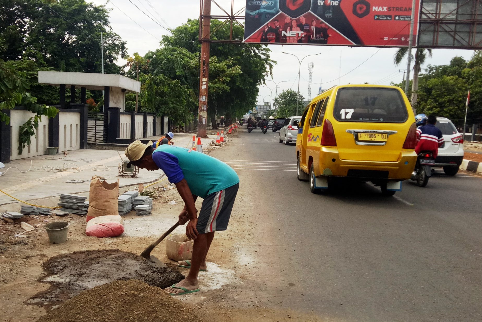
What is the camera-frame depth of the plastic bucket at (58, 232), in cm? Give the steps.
Edges: (44, 226), (68, 226)
Actual size across the view ≈ 28.3 cm
Apparent size = 68 - 44 = 24 px
Focal length ≈ 480 px
Depth = focal length * actual size / apparent size = 480 * 28.3 / 24 = 566.0 cm
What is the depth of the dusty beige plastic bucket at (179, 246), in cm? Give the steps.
Edges: (177, 234), (177, 262)
Actual size across the view ≈ 28.9 cm
Apparent size = 262 - 234 = 28 px
Depth = focal length * actual size / apparent size = 480 * 28.9 / 28 = 495.4 cm
